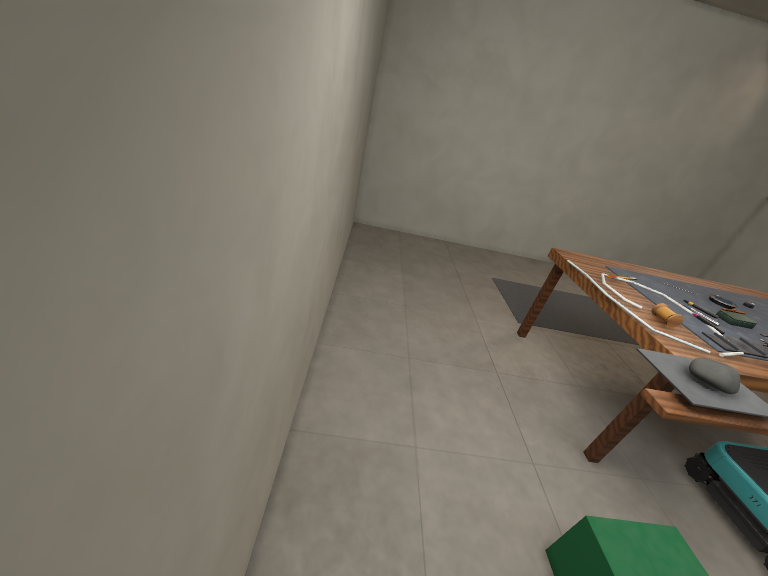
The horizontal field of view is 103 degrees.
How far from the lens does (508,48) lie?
296.7 centimetres

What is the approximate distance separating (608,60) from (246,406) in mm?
4240

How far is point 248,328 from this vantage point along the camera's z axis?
556mm

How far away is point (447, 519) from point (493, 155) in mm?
3447

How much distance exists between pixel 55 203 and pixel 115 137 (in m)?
0.062

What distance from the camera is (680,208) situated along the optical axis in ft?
12.262

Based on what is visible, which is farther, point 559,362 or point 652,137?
point 652,137

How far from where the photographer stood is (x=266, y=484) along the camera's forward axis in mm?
1060

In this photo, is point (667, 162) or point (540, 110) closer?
point (540, 110)

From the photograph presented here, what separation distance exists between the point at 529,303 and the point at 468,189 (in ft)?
5.093

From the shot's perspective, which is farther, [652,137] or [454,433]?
[652,137]

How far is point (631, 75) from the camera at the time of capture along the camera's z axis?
120.55 inches

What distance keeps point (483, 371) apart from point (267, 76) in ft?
6.483

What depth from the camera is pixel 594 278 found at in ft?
5.875

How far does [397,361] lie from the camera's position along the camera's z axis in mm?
1929

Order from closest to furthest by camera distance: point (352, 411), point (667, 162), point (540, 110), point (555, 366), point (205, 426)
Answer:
point (205, 426)
point (352, 411)
point (555, 366)
point (540, 110)
point (667, 162)

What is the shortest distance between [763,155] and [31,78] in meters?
5.667

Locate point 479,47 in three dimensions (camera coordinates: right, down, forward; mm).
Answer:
(927, -2335, 2967)

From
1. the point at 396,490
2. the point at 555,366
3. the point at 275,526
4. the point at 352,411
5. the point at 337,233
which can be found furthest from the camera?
the point at 555,366

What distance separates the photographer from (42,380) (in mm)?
187

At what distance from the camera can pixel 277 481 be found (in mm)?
1218

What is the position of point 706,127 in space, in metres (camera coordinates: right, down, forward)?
(3.469, -1.726, 3.286)

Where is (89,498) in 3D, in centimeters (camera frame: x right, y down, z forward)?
(-23.5, 16.8, 24.4)
